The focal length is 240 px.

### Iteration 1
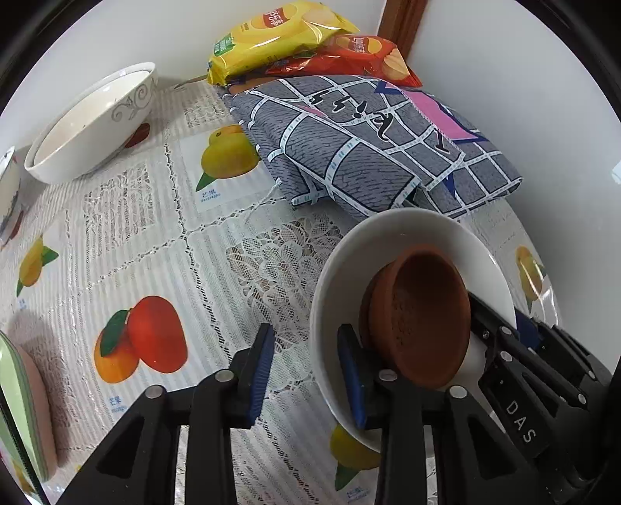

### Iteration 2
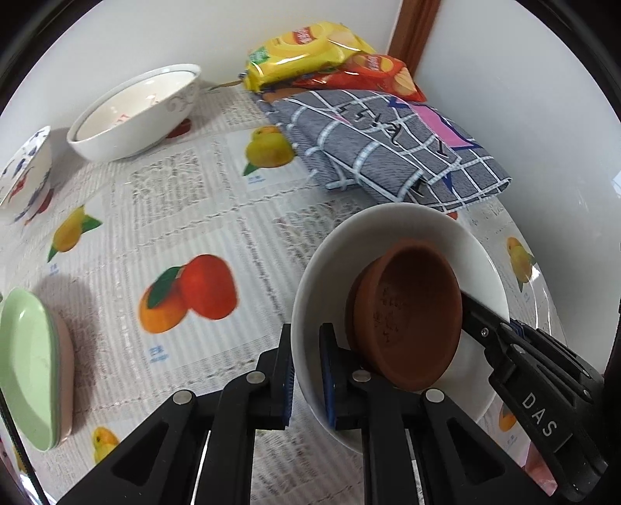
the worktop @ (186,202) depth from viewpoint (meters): 0.19
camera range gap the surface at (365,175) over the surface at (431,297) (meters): 0.05
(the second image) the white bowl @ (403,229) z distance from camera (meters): 0.12
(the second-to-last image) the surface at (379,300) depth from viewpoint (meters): 0.09
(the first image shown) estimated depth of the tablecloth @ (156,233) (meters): 0.15
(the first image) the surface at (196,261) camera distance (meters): 0.15
